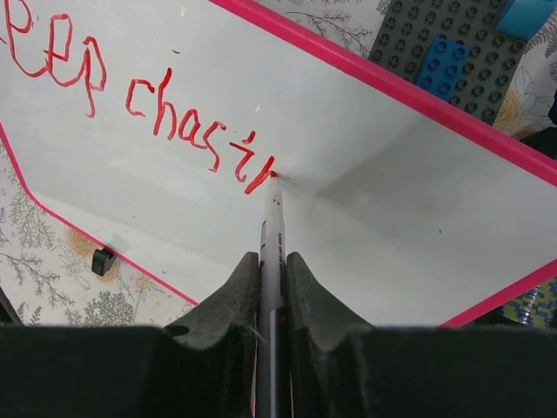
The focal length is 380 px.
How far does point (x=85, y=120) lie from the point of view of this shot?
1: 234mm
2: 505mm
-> 1
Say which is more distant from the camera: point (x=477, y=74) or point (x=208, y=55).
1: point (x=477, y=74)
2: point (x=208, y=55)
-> 1
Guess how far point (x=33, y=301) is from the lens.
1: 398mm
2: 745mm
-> 1
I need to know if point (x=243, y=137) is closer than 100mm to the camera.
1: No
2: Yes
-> 1
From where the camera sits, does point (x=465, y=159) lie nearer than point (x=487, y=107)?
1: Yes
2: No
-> 1
